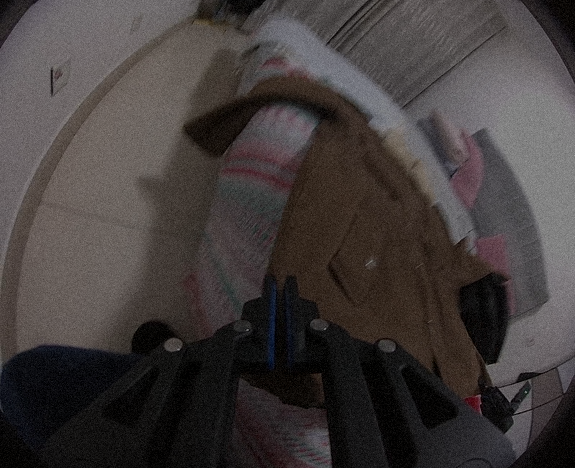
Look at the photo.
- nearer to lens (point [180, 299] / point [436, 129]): Point [180, 299]
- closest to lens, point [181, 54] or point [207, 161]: Point [207, 161]
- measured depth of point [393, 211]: 39.3 centimetres
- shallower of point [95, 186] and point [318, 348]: Point [318, 348]
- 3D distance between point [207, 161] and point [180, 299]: 47.0 centimetres
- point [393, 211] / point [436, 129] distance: 170.5 centimetres
